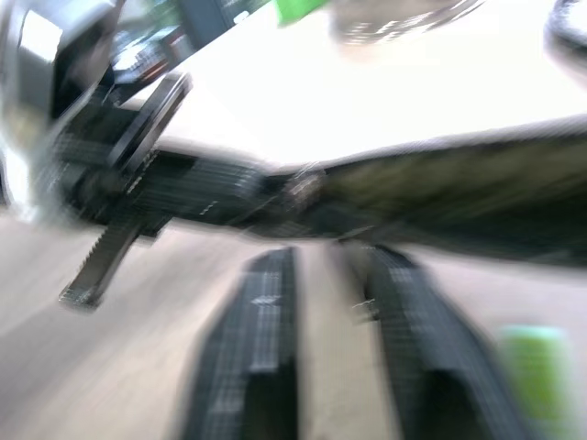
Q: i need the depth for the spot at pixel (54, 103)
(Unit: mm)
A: 115 mm
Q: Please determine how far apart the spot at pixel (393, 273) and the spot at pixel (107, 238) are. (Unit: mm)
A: 125 mm
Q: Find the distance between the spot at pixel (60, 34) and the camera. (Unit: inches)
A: 4.1 in
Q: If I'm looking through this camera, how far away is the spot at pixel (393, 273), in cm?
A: 7.6 cm
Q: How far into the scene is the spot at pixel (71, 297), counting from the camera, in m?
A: 0.142 m
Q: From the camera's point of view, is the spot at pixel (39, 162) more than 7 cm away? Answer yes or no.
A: Yes
